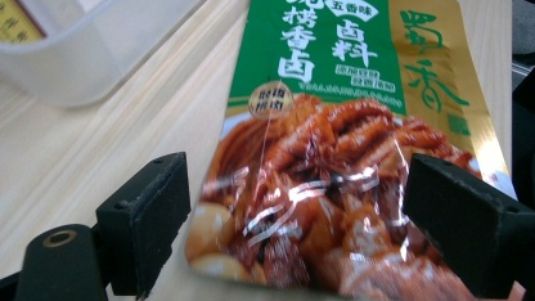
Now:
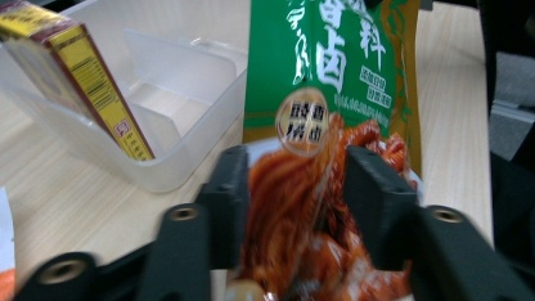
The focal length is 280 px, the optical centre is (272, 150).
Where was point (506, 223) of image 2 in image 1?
hidden
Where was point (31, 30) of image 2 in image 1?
out of view
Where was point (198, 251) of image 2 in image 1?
on the gripper
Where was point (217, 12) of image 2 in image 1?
out of view
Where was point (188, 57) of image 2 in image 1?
out of view
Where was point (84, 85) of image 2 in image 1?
out of view
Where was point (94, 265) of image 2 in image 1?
on the gripper
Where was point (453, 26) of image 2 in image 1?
out of view
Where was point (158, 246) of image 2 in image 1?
on the gripper
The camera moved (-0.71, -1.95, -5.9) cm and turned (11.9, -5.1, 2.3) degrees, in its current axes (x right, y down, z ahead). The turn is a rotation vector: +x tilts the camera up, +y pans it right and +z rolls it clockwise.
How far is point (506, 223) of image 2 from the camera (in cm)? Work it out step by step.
In image 1: hidden, so can't triangulate
Depth: about 28.3 cm
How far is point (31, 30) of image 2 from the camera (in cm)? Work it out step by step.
In image 1: out of view, so can't triangulate
Depth: about 14.0 cm
